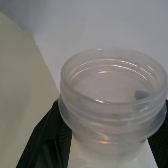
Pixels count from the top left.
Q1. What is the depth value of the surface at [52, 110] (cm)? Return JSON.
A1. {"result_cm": 6.8}

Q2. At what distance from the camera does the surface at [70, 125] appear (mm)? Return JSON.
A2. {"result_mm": 67}

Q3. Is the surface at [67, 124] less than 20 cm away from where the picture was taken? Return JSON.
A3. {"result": true}

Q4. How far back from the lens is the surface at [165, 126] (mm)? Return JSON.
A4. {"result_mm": 63}

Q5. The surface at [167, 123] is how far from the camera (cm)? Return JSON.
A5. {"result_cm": 6.3}

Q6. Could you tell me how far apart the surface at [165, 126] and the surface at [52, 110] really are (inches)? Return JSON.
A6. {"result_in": 2.2}

